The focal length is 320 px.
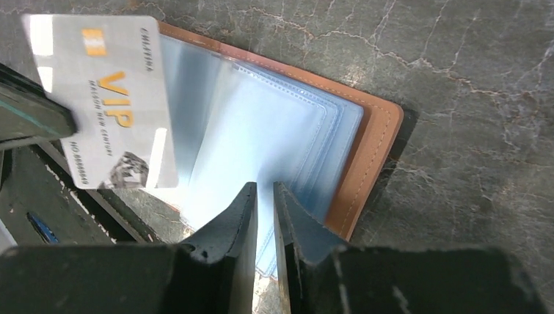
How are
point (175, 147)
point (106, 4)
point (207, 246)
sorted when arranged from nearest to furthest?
point (207, 246), point (175, 147), point (106, 4)

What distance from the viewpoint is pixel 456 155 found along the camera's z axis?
120mm

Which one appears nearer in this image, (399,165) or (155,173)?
(399,165)

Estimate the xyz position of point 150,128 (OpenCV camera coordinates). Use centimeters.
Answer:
(-6.2, -1.4, 15.2)

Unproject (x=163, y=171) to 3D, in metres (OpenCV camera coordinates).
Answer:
(-0.060, 0.007, 0.165)

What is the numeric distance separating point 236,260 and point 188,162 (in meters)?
0.125

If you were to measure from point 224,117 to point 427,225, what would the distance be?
107mm

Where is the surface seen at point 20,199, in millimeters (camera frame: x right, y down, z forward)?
(-268, 44, 321)

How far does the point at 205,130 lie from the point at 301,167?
6.2cm

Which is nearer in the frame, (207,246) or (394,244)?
(207,246)

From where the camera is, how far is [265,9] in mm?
155

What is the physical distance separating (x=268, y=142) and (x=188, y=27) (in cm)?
9.1

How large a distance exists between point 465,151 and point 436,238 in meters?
0.036

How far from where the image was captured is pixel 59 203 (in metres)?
0.285

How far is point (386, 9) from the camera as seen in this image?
12.7 centimetres

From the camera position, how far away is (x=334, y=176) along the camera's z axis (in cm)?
13.5

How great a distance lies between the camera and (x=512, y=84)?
109 millimetres

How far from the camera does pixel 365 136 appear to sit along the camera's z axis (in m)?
0.131

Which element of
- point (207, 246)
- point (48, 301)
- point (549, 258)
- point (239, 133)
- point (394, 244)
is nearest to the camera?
point (48, 301)

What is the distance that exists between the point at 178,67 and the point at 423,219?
0.475 feet

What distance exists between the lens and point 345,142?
13.1cm

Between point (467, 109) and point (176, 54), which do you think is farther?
point (176, 54)

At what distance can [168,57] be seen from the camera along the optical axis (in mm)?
177
